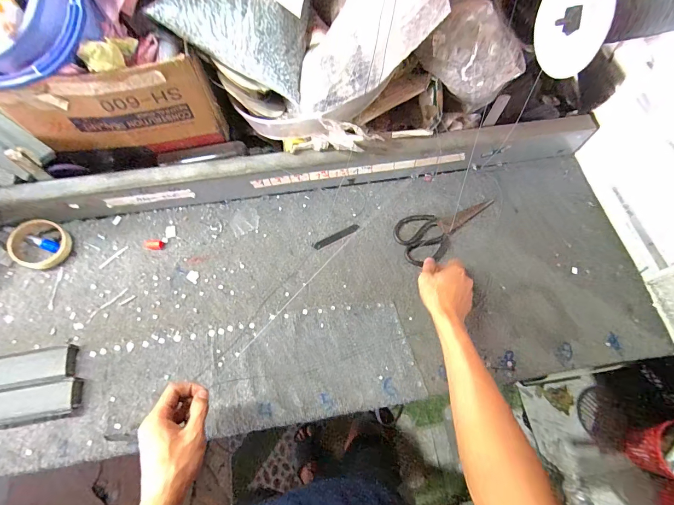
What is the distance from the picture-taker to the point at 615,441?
4.735 feet

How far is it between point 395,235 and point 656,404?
62.70 inches

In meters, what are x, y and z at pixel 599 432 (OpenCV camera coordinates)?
(1.190, 0.816, 1.491)

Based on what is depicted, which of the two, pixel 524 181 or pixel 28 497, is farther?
pixel 28 497

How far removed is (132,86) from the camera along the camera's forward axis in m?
0.505

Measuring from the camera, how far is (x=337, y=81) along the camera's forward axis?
51.5cm

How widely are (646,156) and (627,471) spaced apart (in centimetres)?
151.5

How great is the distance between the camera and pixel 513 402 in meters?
1.498

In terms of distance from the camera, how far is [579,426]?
1.456m

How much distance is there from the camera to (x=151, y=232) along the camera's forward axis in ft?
2.134

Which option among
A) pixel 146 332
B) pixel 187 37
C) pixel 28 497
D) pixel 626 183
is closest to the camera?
pixel 187 37

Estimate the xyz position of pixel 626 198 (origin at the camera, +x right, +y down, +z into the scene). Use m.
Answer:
(0.566, -0.107, 0.645)

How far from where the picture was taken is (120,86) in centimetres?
49.8

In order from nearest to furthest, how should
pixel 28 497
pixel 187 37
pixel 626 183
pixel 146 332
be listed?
pixel 187 37 < pixel 146 332 < pixel 626 183 < pixel 28 497

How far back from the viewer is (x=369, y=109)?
0.635m

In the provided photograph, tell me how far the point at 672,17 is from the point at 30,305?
1.102 metres

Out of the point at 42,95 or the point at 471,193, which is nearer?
the point at 42,95

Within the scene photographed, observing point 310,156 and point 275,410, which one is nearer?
point 275,410

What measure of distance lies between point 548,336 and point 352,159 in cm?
47.6

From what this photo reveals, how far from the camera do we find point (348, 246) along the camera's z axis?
25.20 inches

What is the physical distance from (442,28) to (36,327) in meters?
0.863

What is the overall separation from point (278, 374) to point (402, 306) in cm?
24.3

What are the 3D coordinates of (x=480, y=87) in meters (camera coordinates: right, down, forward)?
(0.258, -0.298, 0.592)
